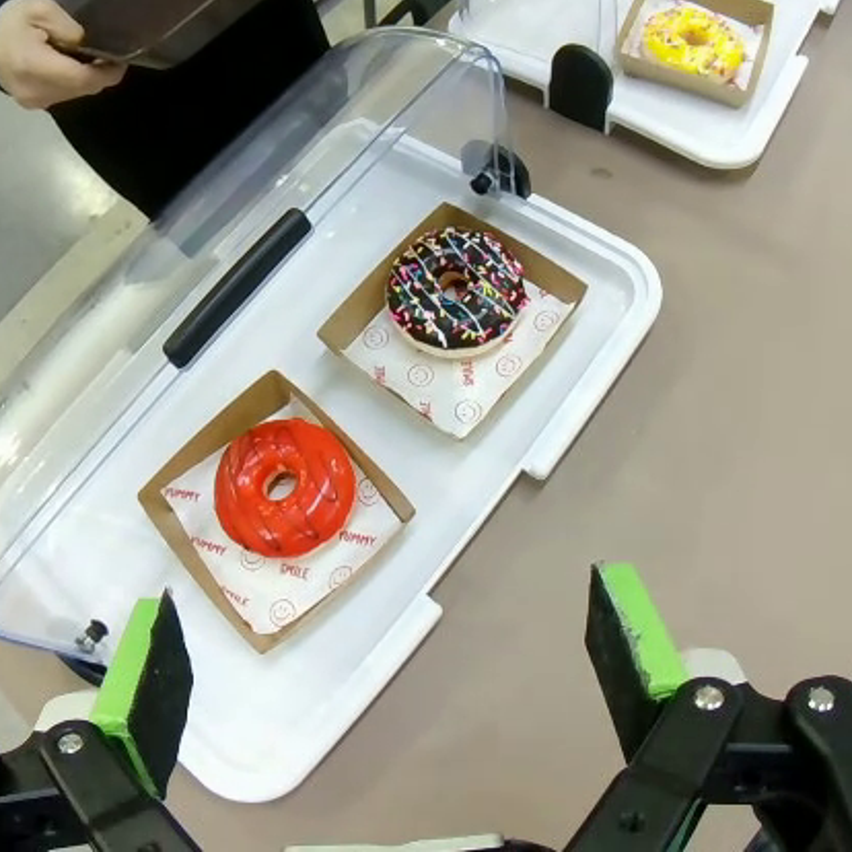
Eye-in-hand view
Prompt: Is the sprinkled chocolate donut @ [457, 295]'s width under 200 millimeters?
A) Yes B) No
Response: A) Yes

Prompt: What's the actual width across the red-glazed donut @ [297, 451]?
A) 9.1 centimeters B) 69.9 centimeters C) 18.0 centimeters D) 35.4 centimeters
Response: A) 9.1 centimeters

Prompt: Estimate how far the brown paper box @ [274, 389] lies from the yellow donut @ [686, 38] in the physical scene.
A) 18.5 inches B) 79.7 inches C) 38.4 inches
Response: A) 18.5 inches

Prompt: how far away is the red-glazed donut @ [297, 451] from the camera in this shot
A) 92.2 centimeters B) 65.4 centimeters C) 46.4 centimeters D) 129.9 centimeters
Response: C) 46.4 centimeters

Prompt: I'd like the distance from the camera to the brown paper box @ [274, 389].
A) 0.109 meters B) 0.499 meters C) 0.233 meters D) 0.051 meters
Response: B) 0.499 meters

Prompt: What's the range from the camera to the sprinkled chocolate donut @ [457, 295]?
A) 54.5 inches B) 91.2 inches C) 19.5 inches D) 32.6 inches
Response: C) 19.5 inches

